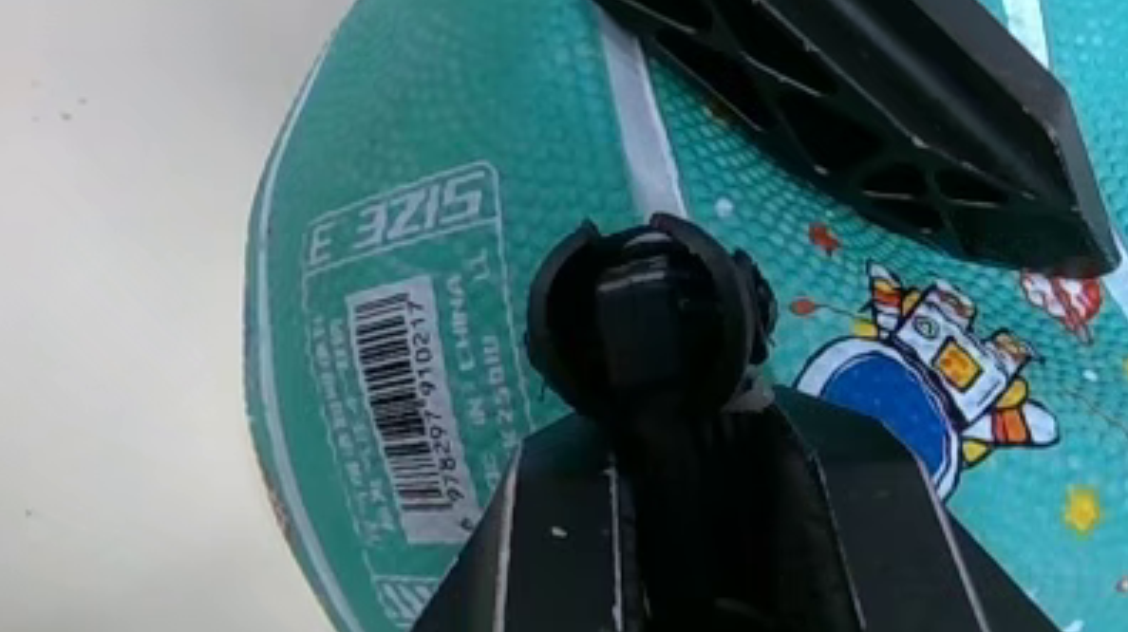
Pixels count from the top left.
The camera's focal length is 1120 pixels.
Imagine wiping the image blank with a sideways stroke beginning at the left border. Does the ball vanish ahead of the centre point?
A) no
B) yes

A)

Panning which way, right or left, would carry the ball out of view before it ever reaches the centre?
A) left
B) right

A)

